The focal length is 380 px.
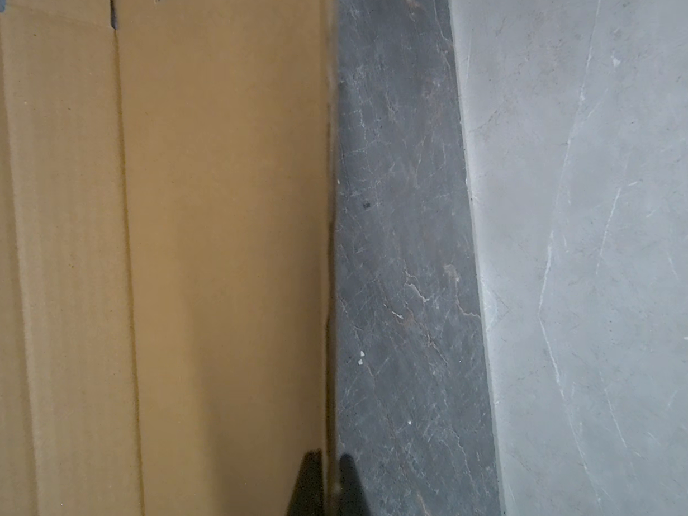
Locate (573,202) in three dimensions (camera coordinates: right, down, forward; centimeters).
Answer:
(24.7, -5.6, 41.2)

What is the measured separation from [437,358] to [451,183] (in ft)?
0.612

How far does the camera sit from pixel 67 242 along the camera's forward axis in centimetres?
19.5

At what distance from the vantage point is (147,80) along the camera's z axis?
18.2 centimetres

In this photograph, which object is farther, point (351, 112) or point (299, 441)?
point (351, 112)

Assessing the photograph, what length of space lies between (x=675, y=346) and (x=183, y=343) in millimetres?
460

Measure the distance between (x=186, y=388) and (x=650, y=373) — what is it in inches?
18.33

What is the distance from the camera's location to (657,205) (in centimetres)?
36.4

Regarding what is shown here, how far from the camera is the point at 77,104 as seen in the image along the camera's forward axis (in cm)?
19.5

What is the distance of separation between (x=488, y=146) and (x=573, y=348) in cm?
24.8

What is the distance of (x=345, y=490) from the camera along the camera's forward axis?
7.8 centimetres

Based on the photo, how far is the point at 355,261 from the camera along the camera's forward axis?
1.109ft

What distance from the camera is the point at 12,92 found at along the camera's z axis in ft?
0.583

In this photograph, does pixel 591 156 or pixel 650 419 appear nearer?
pixel 591 156

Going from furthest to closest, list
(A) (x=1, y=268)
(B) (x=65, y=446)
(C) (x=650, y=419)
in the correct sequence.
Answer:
(C) (x=650, y=419)
(B) (x=65, y=446)
(A) (x=1, y=268)

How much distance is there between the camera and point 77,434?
0.203 m

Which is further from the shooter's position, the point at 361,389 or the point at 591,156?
the point at 591,156

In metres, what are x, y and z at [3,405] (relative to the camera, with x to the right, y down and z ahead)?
(-0.169, 0.068, 0.181)

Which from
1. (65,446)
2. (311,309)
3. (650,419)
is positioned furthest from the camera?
(650,419)

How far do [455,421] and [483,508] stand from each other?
0.159m

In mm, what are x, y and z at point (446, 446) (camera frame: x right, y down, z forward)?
(122, 211, 452)

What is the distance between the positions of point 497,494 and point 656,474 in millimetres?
197

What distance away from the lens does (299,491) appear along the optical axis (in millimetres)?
77
